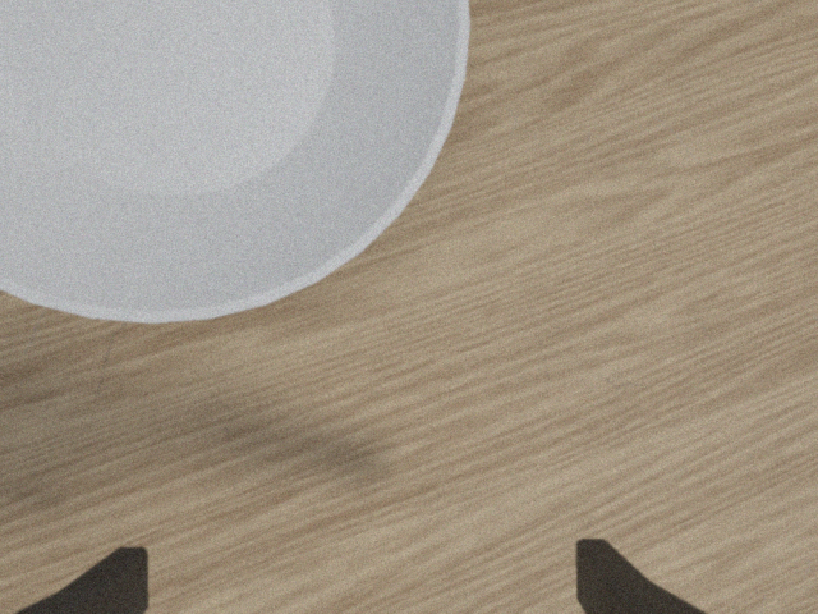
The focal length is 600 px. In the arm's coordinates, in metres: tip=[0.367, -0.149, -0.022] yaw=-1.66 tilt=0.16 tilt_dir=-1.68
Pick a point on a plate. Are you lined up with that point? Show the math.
Plate: at (211, 145)
Going straight down, the gripper lands at: (346, 498)
Error right in the picture ≈ -0.038 m
Error up in the picture ≈ 0.107 m
Picture right, in the arm's axes = (cos(yaw), sin(yaw)) = (cos(-1.66), sin(-1.66)) = (-0.089, -0.996)
Picture up, in the arm's axes = (-sin(yaw), cos(yaw)) = (0.996, -0.089)
Move = error right × picture right + error up × picture up = -0.038 × (-0.089, -0.996) + 0.107 × (0.996, -0.089) = (0.110, 0.028) m
Target = tip + move = (0.367, -0.149) + (0.110, 0.028) = (0.477, -0.121) m
Distance to move = √(0.110² + 0.028²) = 0.114 m
Lined up (within 0.02 m)? 0.114 ≥ 0.02, so no
